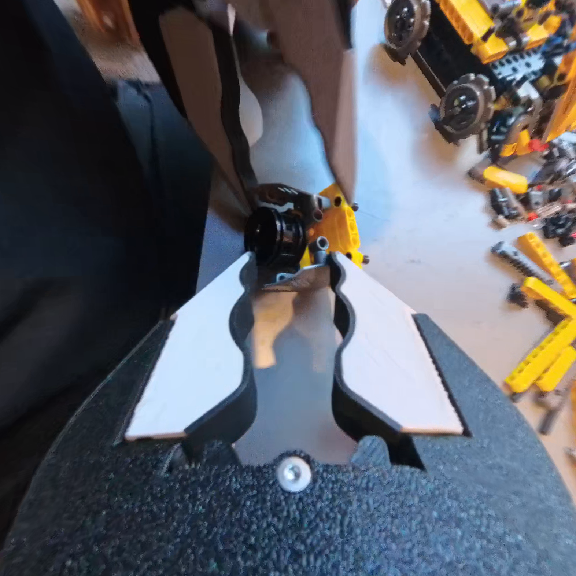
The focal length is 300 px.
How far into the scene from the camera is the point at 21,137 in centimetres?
11.9

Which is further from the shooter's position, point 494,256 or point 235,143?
point 494,256

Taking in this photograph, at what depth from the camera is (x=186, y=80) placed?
141mm

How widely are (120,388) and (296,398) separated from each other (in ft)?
0.345

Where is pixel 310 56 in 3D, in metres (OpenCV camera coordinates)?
(0.010, -0.095, 0.119)

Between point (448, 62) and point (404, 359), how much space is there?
0.824 feet

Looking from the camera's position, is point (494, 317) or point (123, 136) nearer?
point (123, 136)

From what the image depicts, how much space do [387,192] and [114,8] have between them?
1.172 m

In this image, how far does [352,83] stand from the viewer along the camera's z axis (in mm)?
122

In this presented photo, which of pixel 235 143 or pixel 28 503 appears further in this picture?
pixel 235 143

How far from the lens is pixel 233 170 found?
0.154 metres

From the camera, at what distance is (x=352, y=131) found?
0.133 m

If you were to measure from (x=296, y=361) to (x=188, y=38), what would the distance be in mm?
163

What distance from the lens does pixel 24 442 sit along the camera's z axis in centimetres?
13.1

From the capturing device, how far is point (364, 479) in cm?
5.1

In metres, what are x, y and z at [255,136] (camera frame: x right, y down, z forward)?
(-0.019, -0.094, 0.183)

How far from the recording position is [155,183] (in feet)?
0.882
